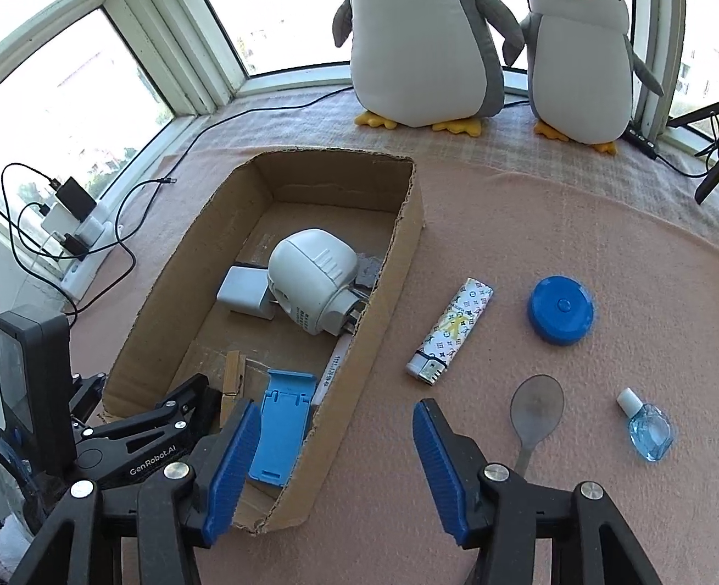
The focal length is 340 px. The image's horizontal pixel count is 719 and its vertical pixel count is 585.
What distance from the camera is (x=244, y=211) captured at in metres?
0.303

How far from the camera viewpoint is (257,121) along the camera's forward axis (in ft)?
1.527

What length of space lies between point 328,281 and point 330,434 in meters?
0.088

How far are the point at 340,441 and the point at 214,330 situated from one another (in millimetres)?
146

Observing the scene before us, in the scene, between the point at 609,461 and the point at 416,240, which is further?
the point at 416,240

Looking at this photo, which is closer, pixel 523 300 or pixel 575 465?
pixel 575 465

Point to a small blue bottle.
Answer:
(650, 428)

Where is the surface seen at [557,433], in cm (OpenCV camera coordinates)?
(12.7, 8.5, 17.5)

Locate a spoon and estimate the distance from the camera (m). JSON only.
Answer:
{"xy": [535, 414], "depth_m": 0.178}

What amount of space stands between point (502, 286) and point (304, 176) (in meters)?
0.193

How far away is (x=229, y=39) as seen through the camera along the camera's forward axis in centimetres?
45.9

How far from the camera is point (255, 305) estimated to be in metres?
0.244

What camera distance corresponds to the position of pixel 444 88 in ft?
0.993

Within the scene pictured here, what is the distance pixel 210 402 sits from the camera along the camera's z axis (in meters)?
0.216

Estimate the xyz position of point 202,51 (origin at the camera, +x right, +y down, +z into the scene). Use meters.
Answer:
(-0.265, -0.437, 0.442)

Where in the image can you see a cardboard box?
(389, 288)

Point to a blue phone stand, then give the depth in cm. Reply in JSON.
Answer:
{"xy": [282, 431], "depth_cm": 20.4}

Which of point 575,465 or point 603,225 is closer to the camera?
point 575,465

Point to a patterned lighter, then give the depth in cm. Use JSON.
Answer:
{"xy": [450, 340], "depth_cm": 21.3}

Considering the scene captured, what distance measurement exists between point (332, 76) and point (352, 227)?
0.334 m

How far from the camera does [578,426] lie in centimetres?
17.2

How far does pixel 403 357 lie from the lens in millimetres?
225

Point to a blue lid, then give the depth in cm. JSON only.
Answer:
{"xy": [561, 310], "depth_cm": 20.2}
